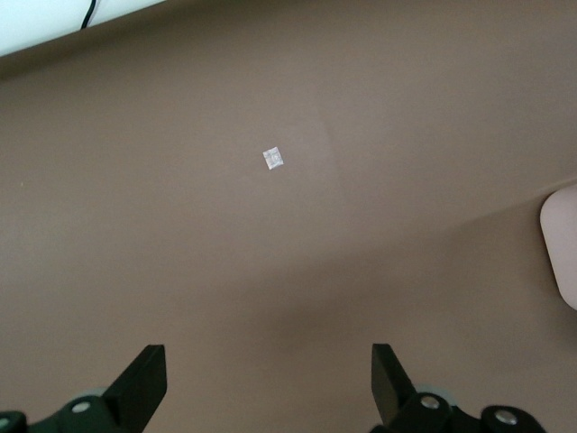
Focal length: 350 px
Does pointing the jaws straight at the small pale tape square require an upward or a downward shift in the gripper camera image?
Up
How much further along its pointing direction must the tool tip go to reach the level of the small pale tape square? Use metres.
0.386 m
